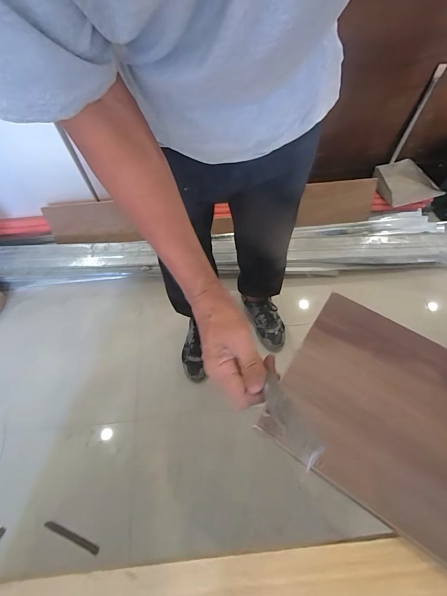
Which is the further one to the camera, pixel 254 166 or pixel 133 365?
pixel 133 365

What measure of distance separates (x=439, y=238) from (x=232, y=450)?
4.032 ft

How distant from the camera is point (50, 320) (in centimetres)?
122.8

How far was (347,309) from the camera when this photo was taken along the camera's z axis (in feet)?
1.068

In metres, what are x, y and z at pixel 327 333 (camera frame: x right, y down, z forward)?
(0.111, 0.037, 0.312)

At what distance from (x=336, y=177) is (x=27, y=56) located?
132.4cm

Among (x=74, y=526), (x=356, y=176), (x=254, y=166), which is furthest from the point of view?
(x=356, y=176)

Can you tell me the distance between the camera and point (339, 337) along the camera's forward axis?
0.309 meters

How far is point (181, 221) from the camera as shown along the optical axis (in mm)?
346

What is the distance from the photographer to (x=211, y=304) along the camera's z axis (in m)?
0.329

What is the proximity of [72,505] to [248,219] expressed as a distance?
1.031 meters

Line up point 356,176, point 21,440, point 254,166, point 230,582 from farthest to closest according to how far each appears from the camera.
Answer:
1. point 356,176
2. point 21,440
3. point 254,166
4. point 230,582

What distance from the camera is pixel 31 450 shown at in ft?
3.386

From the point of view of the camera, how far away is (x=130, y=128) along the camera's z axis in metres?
0.317

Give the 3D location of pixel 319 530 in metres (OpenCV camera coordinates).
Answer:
(0.290, 0.704, 0.890)

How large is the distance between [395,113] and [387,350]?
1.270 meters

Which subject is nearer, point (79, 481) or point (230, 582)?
point (230, 582)

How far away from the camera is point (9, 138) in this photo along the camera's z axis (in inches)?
43.91

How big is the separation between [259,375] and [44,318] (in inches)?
48.01

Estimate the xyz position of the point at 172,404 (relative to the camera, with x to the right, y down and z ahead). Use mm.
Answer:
(-184, 384, 1060)

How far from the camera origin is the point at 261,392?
291mm

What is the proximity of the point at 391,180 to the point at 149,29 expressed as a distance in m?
1.440

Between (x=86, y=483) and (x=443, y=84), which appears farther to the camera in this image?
(x=443, y=84)
